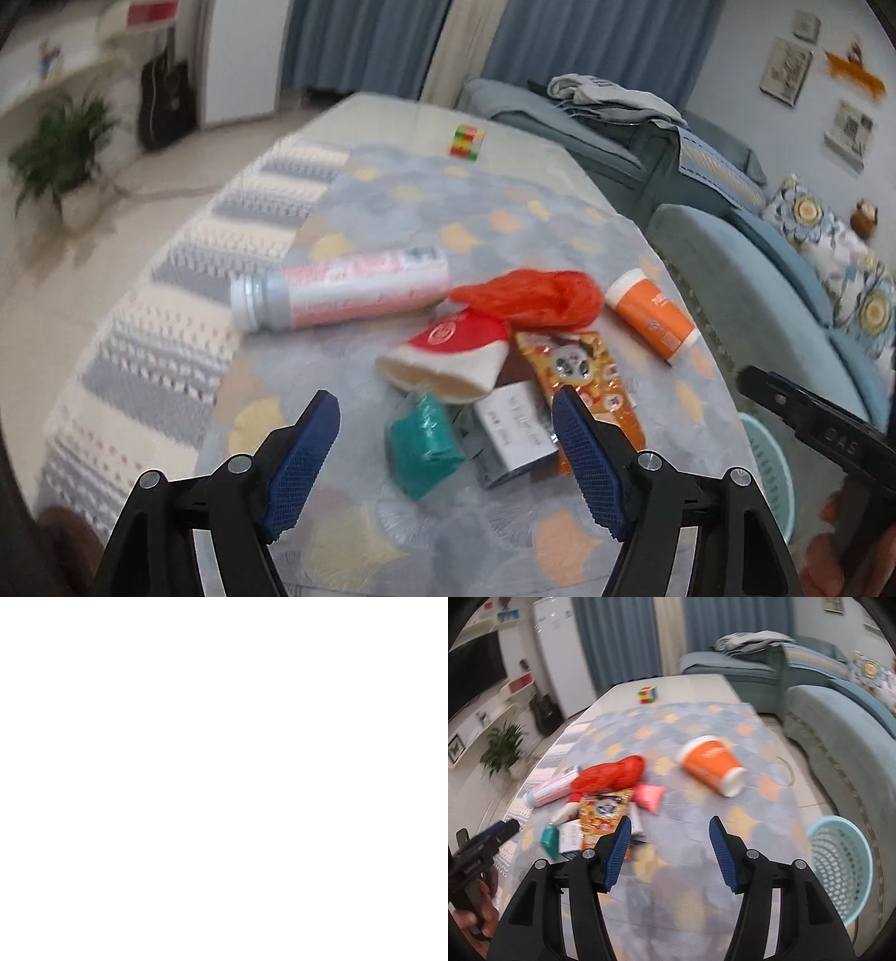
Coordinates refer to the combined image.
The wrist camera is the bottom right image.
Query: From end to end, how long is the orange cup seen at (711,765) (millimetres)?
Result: approx. 132 mm
